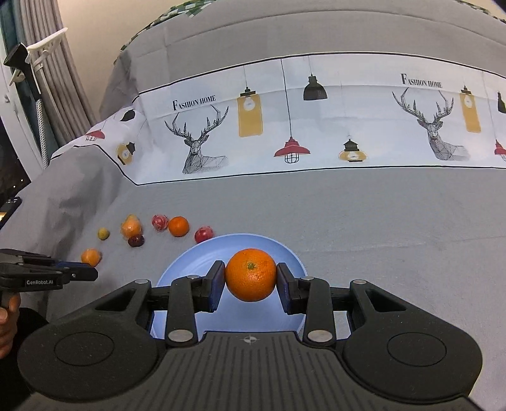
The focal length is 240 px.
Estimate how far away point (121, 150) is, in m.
0.559
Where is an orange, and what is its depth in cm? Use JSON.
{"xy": [251, 274], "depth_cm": 12.9}
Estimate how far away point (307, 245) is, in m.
0.333
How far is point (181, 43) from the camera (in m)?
0.529
